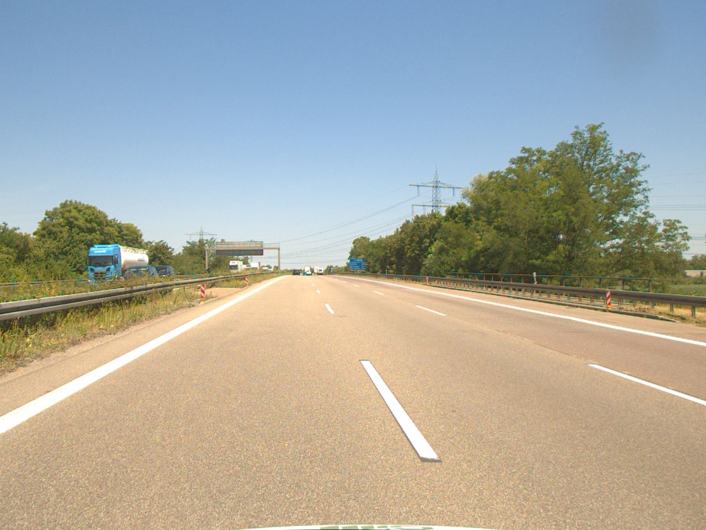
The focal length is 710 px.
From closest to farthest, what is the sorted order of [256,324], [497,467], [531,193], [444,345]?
[497,467]
[444,345]
[256,324]
[531,193]

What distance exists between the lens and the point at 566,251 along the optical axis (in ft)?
187

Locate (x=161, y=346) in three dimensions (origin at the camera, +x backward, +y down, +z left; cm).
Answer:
(-1343, 146, 363)

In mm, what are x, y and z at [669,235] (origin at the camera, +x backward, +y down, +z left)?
(-58665, -2269, -25798)

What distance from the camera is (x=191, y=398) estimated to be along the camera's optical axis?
324 inches

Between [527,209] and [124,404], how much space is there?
50079 millimetres

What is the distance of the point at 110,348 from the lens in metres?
13.1

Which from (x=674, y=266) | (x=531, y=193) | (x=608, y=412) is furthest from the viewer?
(x=531, y=193)

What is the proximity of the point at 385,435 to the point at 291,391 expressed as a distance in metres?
2.35

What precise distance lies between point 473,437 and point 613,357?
7031 mm

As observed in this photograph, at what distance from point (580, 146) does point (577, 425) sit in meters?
56.8

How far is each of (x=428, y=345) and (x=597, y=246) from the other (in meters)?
43.8

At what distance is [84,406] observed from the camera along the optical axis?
767 centimetres

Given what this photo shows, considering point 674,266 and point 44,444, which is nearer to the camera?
point 44,444

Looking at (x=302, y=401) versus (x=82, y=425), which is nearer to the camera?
(x=82, y=425)

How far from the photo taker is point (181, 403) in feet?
25.9

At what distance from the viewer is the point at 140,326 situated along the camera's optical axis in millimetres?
17947

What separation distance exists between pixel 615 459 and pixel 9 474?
15.4ft

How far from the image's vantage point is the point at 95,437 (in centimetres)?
631

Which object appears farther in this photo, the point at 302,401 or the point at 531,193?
the point at 531,193

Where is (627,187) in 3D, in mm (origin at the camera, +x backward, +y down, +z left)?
(-57822, -5920, -22089)

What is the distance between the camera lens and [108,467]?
5.39 meters

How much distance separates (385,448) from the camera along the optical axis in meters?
6.08
